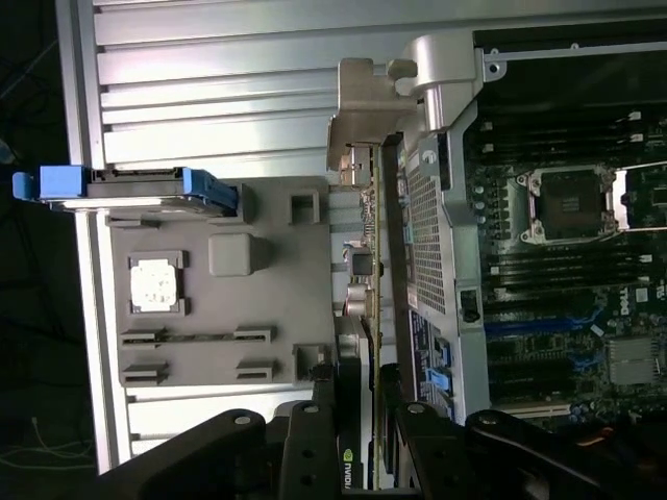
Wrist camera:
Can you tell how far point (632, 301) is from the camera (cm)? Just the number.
40.3
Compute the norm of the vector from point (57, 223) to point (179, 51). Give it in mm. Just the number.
1074
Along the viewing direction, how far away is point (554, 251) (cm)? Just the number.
39.9
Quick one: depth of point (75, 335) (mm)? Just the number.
1247
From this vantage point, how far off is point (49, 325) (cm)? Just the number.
124.9
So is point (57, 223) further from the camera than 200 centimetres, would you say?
no
